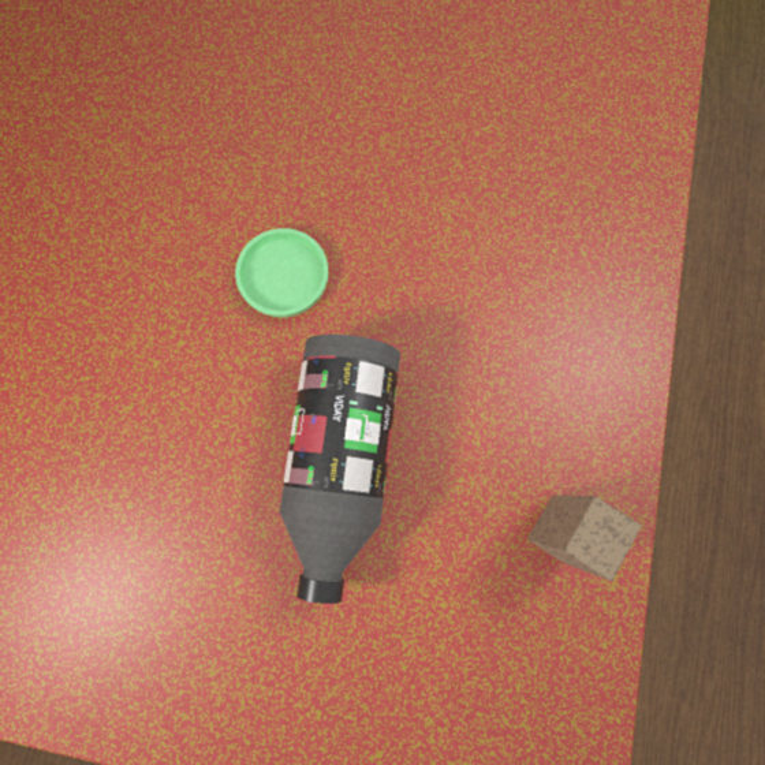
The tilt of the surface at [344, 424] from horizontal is 6 deg.
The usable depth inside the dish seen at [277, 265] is 10 mm.
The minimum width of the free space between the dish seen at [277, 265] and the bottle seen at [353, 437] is 35 mm.
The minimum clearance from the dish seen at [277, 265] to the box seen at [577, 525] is 232 mm.
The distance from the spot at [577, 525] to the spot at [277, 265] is 291 mm.
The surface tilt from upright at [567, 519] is 0 deg.
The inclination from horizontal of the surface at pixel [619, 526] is 0 deg.
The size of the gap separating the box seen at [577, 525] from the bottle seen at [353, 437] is 108 mm.
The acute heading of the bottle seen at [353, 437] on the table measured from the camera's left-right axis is 83 deg.
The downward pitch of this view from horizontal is 78 deg.
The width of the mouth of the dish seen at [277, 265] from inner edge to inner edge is 65 mm.
